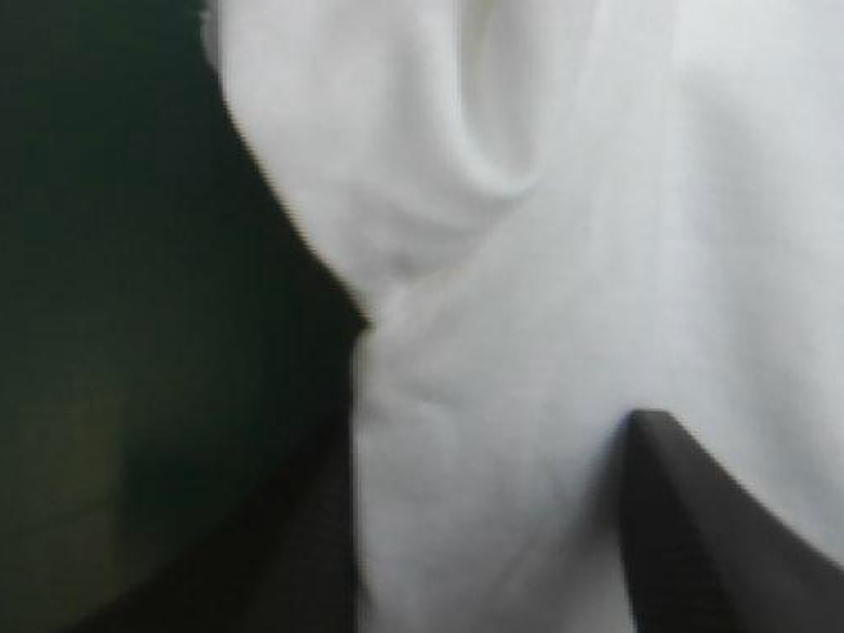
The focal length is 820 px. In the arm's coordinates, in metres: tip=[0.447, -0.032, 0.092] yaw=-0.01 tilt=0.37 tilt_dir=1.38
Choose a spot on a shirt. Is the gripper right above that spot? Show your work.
Shirt: pixel (803, 142)
Where the gripper would land: (506, 468)
Gap right in the picture ≈ 0.048 m
Gap up in the picture ≈ 0.047 m
Picture right, in the arm's axes = (cos(yaw), sin(yaw)) = (cos(-0.01), sin(-0.01)) = (1.000, -0.010)
Picture up, in the arm's axes = (-sin(yaw), cos(yaw)) = (0.010, 1.000)
Move = gap right * picture right + gap up * picture up = 0.048 * (1.000, -0.010) + 0.047 * (0.010, 1.000) = (0.048, 0.047) m
Target = tip + move = (0.447, -0.032) + (0.048, 0.047) = (0.495, 0.015) m
Length of the move = sqrt(0.048^2 + 0.047^2) = 0.067 m
Lined up (within 0.02 m)? 0.067 >= 0.02, so no
